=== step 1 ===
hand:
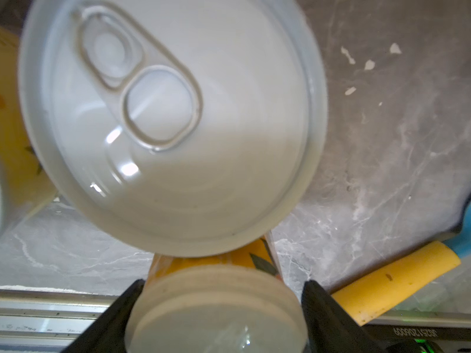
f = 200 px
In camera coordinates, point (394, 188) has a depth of 140 mm.
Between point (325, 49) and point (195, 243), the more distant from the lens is point (325, 49).
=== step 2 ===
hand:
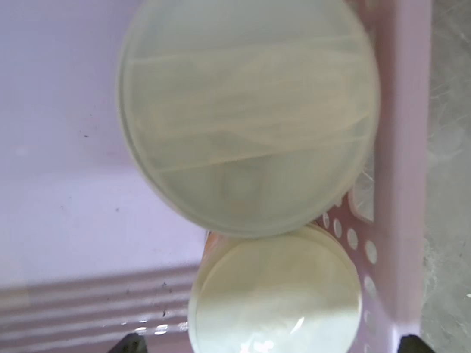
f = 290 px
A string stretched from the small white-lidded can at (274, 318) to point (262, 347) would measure 12 mm.
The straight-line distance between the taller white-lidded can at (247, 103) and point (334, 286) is 69 mm.
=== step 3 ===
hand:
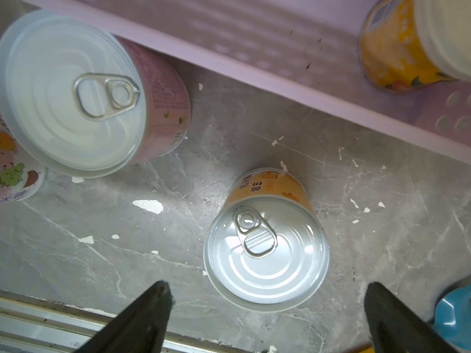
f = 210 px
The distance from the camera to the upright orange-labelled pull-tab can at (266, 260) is 129 mm.
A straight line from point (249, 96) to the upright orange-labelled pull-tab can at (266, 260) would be 113 mm long.
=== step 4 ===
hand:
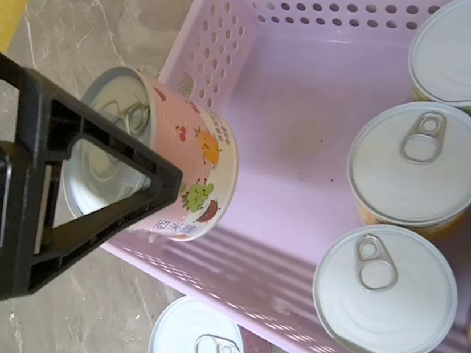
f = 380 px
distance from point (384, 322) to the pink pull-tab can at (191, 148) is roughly 144 mm
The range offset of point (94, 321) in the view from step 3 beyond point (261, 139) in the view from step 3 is 71 mm.
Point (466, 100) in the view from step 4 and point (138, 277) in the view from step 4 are 289 mm apart.
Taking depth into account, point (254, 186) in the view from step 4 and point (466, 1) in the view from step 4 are 186 mm apart.
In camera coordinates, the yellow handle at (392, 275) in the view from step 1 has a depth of 157 mm.
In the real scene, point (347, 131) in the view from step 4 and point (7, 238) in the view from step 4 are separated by 293 mm, point to point.
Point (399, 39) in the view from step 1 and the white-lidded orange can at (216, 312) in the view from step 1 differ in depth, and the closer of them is the white-lidded orange can at (216, 312) in the view from step 1.
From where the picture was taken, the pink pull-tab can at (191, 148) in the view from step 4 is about 190 mm away.
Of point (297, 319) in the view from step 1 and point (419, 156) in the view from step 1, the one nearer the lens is point (297, 319) in the view from step 1.
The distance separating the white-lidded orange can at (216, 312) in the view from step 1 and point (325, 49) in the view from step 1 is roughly 118 mm.
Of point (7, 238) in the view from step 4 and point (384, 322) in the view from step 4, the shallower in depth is point (7, 238) in the view from step 4.
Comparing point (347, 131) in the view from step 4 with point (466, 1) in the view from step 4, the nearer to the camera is point (466, 1) in the view from step 4.
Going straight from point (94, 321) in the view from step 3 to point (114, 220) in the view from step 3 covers 113 mm.
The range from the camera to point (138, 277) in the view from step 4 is 366 mm.
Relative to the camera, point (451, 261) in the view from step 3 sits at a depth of 170 mm.
